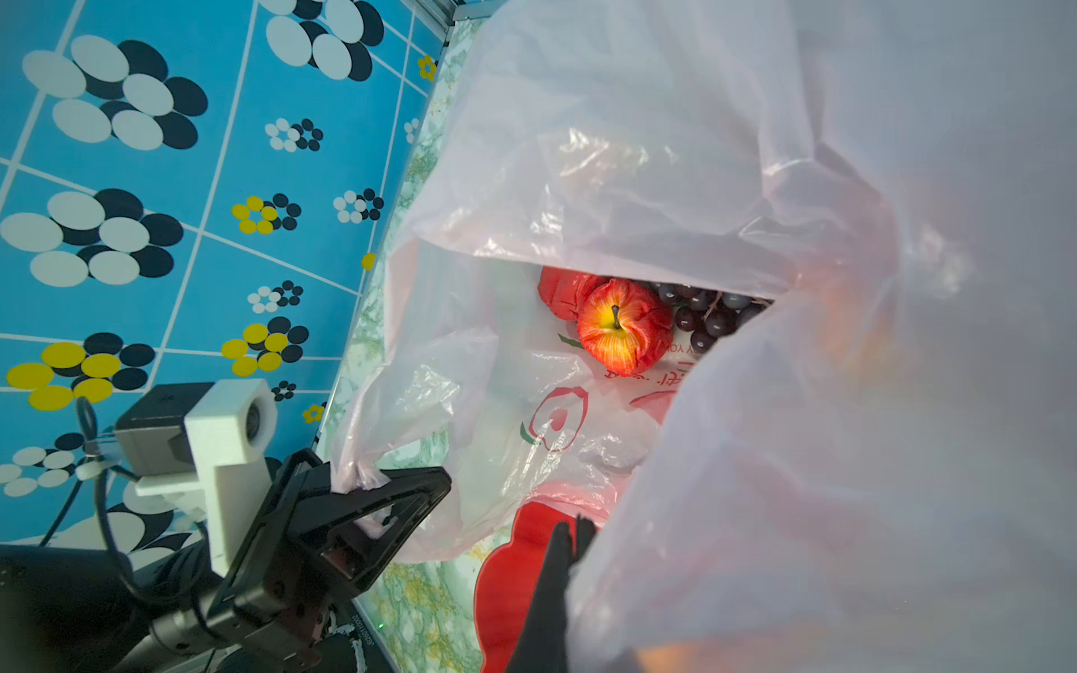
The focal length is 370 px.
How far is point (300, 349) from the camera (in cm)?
58.2
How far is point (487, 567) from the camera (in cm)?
30.6
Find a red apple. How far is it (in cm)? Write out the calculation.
Position in the image: (626, 323)
Opposite edges: (589, 295), (661, 357)
Span in the image = sqrt((661 - 589)^2 + (357 - 295)^2) = 95 px
True span: about 6.6 cm
Distance = focal length * true span / span in the image = 370 * 6.6 / 95 = 25.7 cm
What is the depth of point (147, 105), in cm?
39.2
